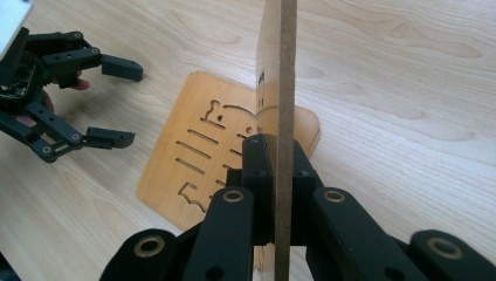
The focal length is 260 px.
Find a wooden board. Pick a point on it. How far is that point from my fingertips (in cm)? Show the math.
Where the fingertips would meet: at (267, 155), depth: about 11.2 cm
Wooden board: at (211, 121), depth: about 23.9 cm
Ahead = object depth - fingertip depth = 23.9 - 11.2 = 12.7 cm
Right of the fingertips: about -4.3 cm
Down from the fingertips: about -2.4 cm
Total distance = sqrt(ahead^2 + right^2 + down^2) = sqrt(12.7^2 + (-4.3)^2 + (-2.4)^2) = 13.6 cm
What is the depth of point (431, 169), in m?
0.184
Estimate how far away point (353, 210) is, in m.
0.067
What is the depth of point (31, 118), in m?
0.218
